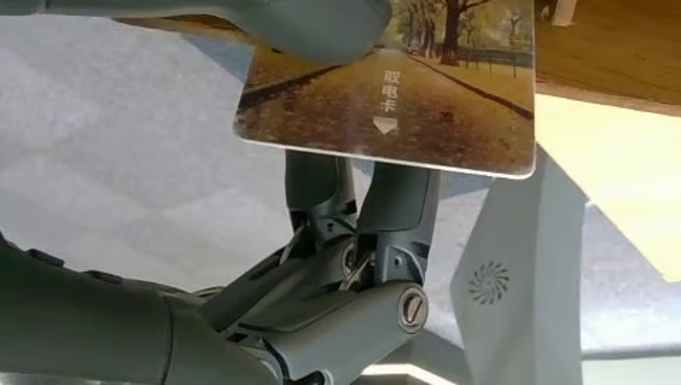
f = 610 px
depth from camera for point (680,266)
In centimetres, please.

45.6 centimetres.

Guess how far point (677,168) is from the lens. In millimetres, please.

357 millimetres.

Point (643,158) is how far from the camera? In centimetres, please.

35.5 centimetres.

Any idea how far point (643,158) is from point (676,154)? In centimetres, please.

1.8 centimetres.

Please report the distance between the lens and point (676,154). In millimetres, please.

345 millimetres.

